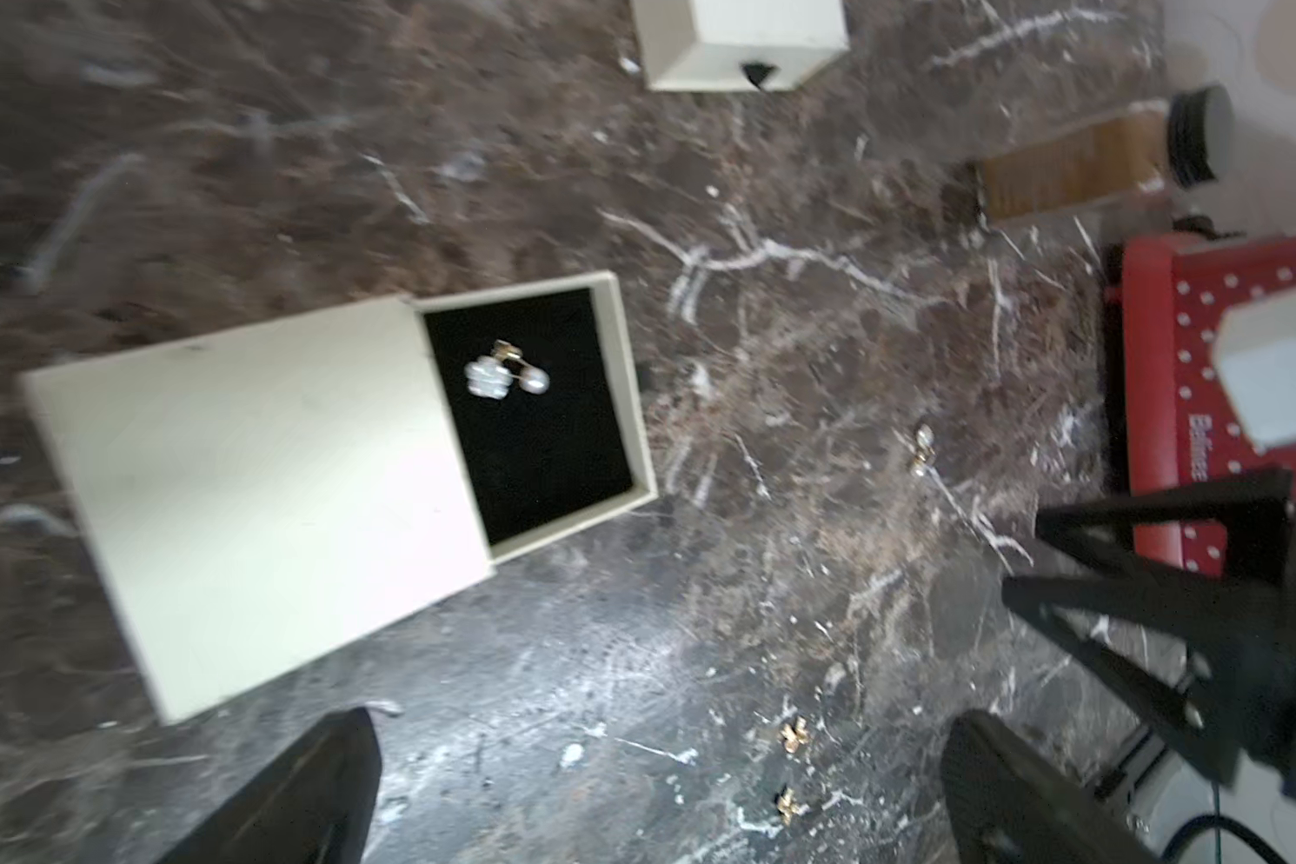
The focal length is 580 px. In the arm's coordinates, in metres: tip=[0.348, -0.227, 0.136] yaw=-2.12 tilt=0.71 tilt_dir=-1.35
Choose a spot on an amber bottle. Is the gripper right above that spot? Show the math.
Amber bottle: at (1077, 170)
Spot straight below the gripper: (464, 570)
Gap right in the picture ~ 0.304 m
Gap up in the picture ~ 0.171 m
Picture right, in the arm's axes = (cos(yaw), sin(yaw)) = (cos(-2.12), sin(-2.12)) = (-0.522, -0.853)
Picture up, in the arm's axes = (-sin(yaw), cos(yaw)) = (0.853, -0.522)
Move = gap right * picture right + gap up * picture up = 0.304 * (-0.522, -0.853) + 0.171 * (0.853, -0.522) = (-0.013, -0.349) m
Target = tip + move = (0.348, -0.227) + (-0.013, -0.349) = (0.335, -0.576) m
Distance to move = sqrt((-0.013)**2 + (-0.349)**2) = 0.349 m
Lined up (within 0.02 m)? 0.349 >= 0.02, so no
